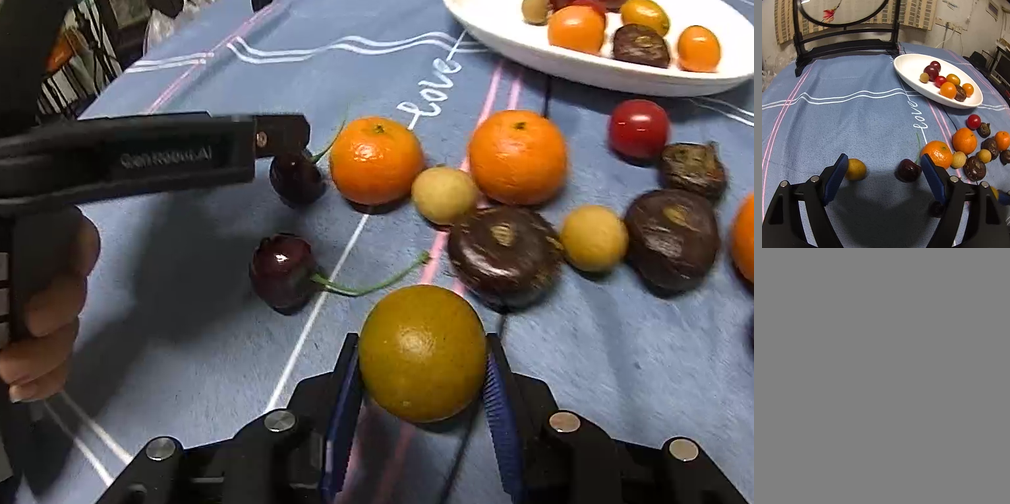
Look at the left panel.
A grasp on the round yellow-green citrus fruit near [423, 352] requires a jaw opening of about 3.5 centimeters.
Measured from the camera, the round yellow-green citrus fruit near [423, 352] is 9.9 centimeters away.
